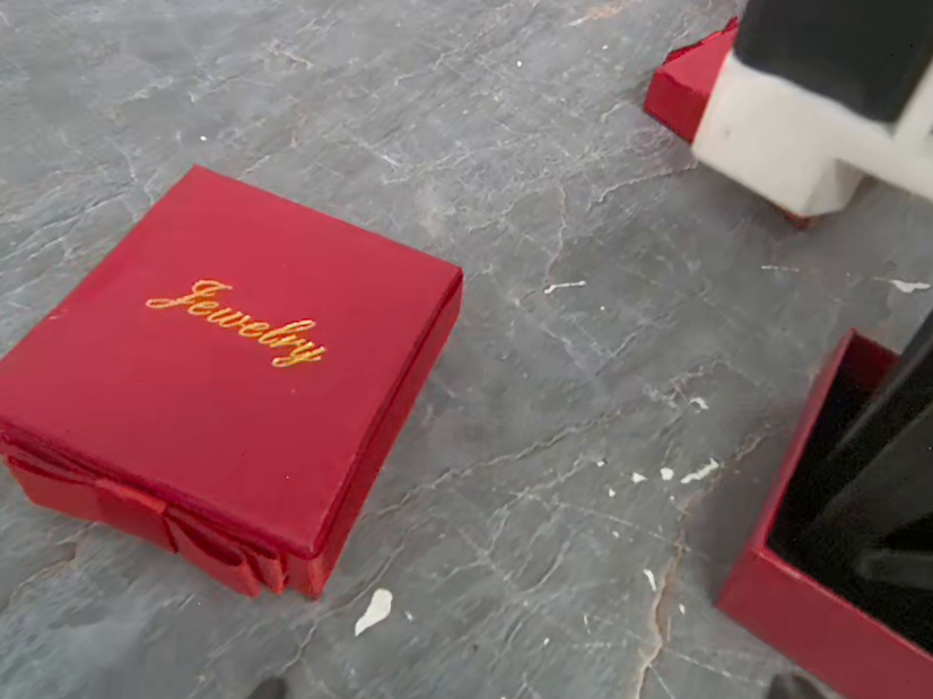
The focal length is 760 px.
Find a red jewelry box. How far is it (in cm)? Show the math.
Pixel: (192, 410)
Edges: (134, 534), (281, 197)
Size in the image = √((281 - 134)² + (534 - 197)²) = 368 px
Actual size ≈ 8.9 cm
Depth = focal length × actual size / size in the image = 760 × 8.9 / 368 = 18.4 cm
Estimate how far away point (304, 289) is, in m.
0.198
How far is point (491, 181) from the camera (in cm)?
28.9
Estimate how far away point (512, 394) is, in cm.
23.0
